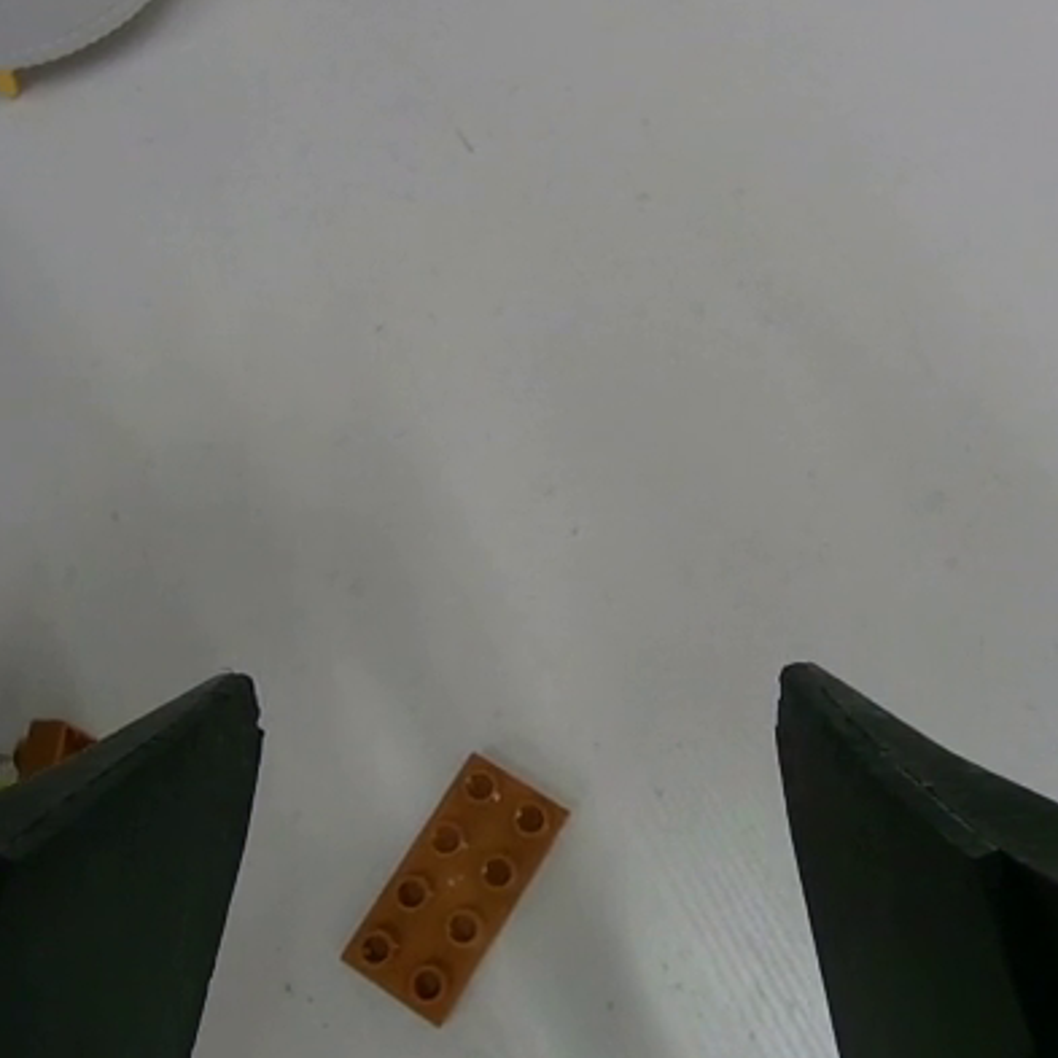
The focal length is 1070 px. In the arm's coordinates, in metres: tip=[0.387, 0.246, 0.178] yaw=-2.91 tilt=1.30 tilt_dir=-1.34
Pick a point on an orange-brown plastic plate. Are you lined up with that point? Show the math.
Orange-brown plastic plate: pixel (445, 905)
Where the gripper would land if lowered straight down: (536, 856)
Gap right in the picture ≈ -0.024 m
Gap up in the picture ≈ -0.012 m
Picture right, in the arm's axes = (cos(yaw), sin(yaw)) = (cos(-2.91), sin(-2.91)) = (-0.973, -0.230)
Picture up, in the arm's axes = (-sin(yaw), cos(yaw)) = (0.230, -0.973)
Move = gap right * picture right + gap up * picture up = -0.024 * (-0.973, -0.230) + (-0.012) * (0.230, -0.973) = (0.021, 0.017) m
Goal = tip + move = (0.387, 0.246) + (0.021, 0.017) = (0.408, 0.263) m
Distance to move = sqrt(0.021^2 + 0.017^2) = 0.027 m
Lined up (within 0.02 m)? 0.027 >= 0.02, so no
